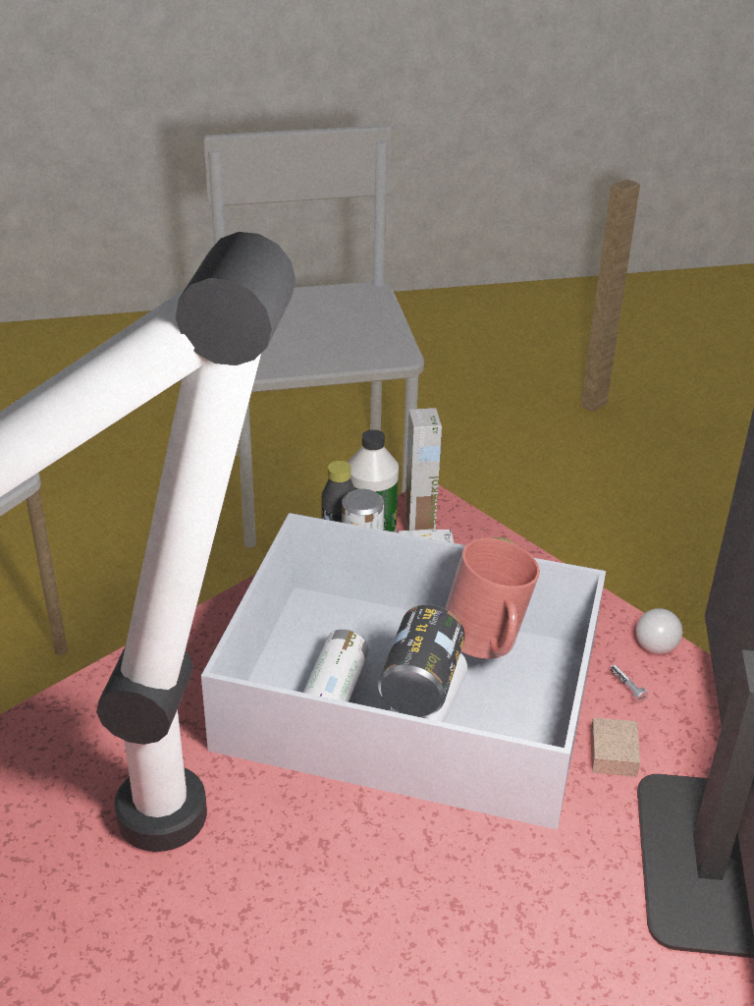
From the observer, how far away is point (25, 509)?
10.145 ft

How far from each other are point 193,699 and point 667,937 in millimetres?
597

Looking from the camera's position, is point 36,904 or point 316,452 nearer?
point 36,904

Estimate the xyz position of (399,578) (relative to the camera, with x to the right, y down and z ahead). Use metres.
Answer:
(0.028, 0.095, 1.599)

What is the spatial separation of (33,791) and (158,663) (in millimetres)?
315

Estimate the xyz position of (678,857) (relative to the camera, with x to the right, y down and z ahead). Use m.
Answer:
(0.315, 0.370, 1.317)

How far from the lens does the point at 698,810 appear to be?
1.366 metres

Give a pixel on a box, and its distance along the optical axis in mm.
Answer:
(615, 747), 1416 mm

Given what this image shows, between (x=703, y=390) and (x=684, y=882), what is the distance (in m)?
2.482

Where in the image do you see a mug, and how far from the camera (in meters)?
(490,601), 1.413 meters

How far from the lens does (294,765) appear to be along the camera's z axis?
140.9 centimetres

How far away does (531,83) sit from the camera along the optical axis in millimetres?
3709

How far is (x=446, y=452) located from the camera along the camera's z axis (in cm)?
332.1

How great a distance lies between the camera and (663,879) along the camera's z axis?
1.294 metres

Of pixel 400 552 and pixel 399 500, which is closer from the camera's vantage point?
pixel 400 552

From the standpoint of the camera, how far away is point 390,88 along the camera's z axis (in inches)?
143.12

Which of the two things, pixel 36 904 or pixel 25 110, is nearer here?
pixel 36 904

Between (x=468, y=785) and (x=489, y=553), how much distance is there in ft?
0.914

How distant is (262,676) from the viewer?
1526 mm
